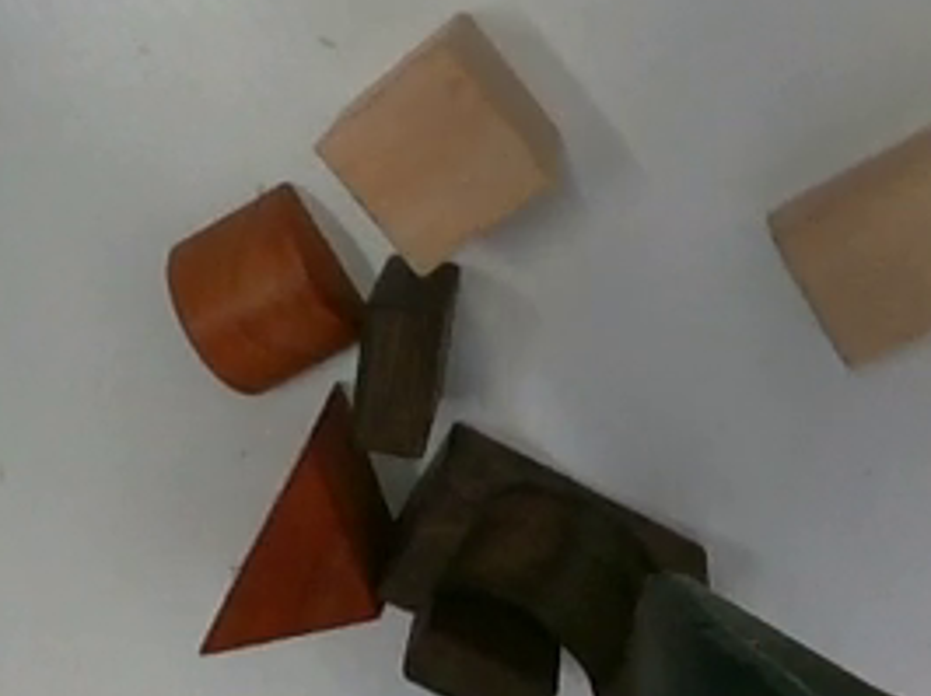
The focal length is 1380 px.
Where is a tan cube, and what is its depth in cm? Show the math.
Pixel: (439, 134)
Edges: (386, 74), (505, 222)
Span in pixels = sqrt((505 - 386)^2 + (222 - 74)^2) = 190 px
True span: about 3.2 cm
Distance = focal length * true span / span in pixels = 1380 * 3.2 / 190 = 23.2 cm
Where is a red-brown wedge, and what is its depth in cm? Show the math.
Pixel: (299, 533)
Edges: (266, 517), (380, 577)
Span in pixels = sqrt((380 - 266)^2 + (577 - 517)^2) = 129 px
True span: about 2.6 cm
Distance = focal length * true span / span in pixels = 1380 * 2.6 / 129 = 27.8 cm
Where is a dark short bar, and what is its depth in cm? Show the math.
Pixel: (404, 351)
Edges: (357, 351), (447, 365)
Span in pixels = sqrt((447 - 357)^2 + (365 - 351)^2) = 91 px
True span: about 1.7 cm
Distance = focal length * true span / span in pixels = 1380 * 1.7 / 91 = 25.8 cm
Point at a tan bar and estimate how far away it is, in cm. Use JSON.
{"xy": [922, 225], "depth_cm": 23.5}
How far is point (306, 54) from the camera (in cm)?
26.0
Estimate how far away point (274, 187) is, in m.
0.27
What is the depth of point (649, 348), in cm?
27.0
